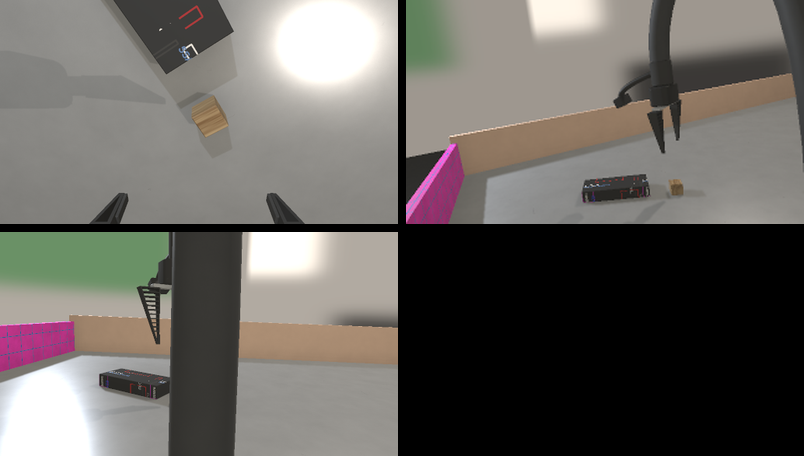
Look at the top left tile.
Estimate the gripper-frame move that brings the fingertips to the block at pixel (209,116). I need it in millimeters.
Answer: right: 11 millimeters, up: 12 millimeters, forward: 92 millimeters
